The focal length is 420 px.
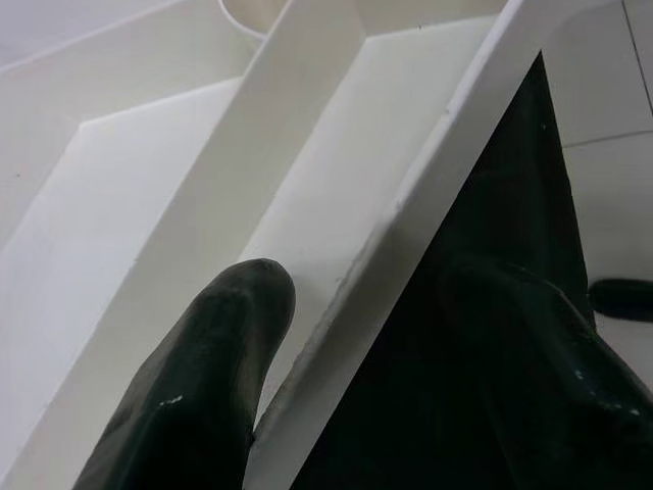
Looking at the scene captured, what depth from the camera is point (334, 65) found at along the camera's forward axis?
0.149m

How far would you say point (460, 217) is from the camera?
4.23 inches

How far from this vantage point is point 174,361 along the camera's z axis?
61mm

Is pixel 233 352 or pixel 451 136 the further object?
pixel 451 136

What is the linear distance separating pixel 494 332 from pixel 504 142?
57 millimetres

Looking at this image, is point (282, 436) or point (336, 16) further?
point (336, 16)

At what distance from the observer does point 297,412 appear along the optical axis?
0.263 ft

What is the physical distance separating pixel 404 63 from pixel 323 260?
74 mm

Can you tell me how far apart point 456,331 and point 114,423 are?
0.216ft

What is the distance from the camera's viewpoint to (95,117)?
240mm

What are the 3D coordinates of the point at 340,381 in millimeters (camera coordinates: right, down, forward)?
(3, 29, 88)

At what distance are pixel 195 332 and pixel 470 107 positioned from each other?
7.5cm

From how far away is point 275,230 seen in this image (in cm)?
14.0

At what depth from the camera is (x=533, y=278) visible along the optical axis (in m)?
0.074

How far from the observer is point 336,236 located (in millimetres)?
127

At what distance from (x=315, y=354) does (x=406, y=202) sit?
0.036 meters

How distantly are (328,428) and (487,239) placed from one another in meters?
0.061

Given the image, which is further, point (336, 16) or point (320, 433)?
point (336, 16)

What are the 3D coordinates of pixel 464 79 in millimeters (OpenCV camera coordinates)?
(30, -36, 91)

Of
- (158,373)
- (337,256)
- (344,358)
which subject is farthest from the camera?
(337,256)

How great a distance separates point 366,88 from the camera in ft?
0.481

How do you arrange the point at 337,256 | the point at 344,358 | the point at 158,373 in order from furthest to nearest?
the point at 337,256 > the point at 344,358 > the point at 158,373

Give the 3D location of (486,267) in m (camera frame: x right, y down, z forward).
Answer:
(0.032, 0.005, 0.082)
